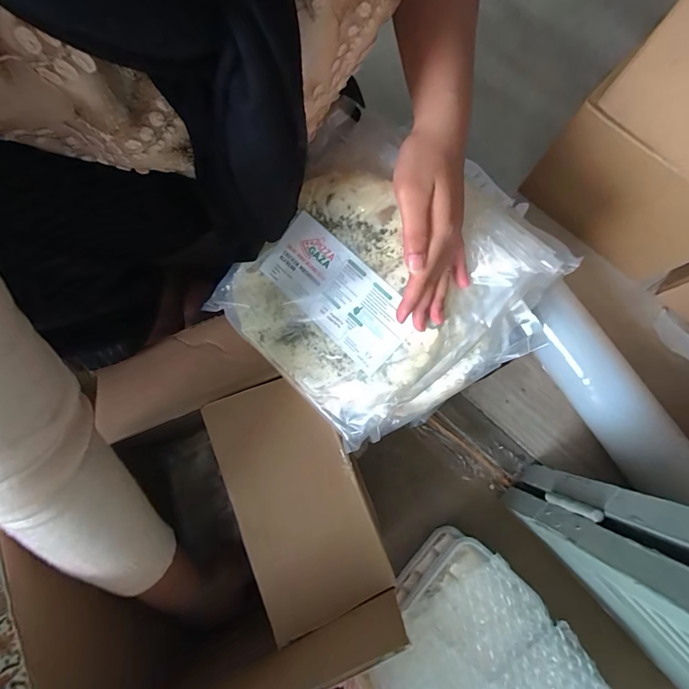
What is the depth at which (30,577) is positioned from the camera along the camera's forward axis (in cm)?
25.5

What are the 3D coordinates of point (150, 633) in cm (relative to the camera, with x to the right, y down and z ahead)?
(-16.8, 25.0, 32.7)

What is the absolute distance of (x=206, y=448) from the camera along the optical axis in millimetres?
484

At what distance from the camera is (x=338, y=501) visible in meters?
0.357

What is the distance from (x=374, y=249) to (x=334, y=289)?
5.0 centimetres

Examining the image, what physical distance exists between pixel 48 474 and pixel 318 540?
218mm

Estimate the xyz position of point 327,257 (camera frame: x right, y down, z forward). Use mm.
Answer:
(-16, -79, 345)

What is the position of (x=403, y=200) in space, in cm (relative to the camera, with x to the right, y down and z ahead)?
(3.9, -9.6, 25.2)

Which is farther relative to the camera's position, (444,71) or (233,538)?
(233,538)

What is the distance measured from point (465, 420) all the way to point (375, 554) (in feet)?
0.781

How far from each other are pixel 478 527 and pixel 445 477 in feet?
0.257

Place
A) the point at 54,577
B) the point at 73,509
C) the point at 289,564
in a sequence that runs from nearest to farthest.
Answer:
the point at 73,509 → the point at 54,577 → the point at 289,564

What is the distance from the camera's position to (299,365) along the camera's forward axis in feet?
1.175

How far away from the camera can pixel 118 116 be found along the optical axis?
0.602 feet

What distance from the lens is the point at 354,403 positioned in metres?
0.345

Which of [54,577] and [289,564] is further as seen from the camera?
[289,564]

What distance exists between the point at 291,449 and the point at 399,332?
15.1 cm

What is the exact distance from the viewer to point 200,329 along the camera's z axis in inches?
17.36

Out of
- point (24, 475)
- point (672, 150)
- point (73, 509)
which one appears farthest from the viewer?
point (672, 150)

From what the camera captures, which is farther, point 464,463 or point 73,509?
point 464,463

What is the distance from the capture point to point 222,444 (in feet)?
1.137

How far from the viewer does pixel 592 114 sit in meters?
0.425

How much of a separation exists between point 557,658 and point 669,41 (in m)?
0.588
